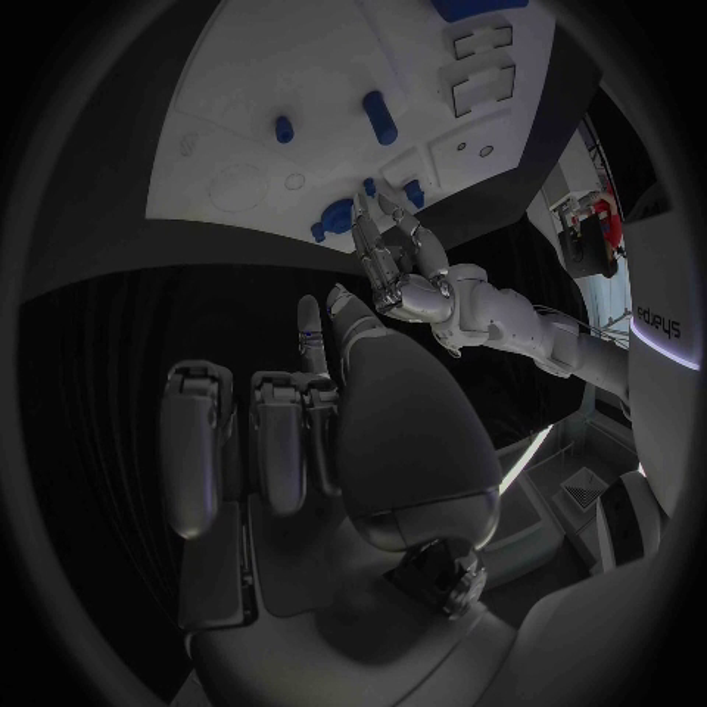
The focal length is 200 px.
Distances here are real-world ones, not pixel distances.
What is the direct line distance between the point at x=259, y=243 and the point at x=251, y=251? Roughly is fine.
Around 2 cm, point to point.
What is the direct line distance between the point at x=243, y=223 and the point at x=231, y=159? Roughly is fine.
Around 10 cm, point to point.
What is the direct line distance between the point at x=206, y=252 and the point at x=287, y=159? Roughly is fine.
Around 17 cm, point to point.
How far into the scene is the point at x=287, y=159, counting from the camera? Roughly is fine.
Maybe 15 cm.
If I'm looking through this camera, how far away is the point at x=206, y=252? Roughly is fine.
That's 23 cm.
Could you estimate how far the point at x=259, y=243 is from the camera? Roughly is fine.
That's 28 cm.
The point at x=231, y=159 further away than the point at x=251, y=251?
No
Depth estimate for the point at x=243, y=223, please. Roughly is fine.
Around 21 cm.
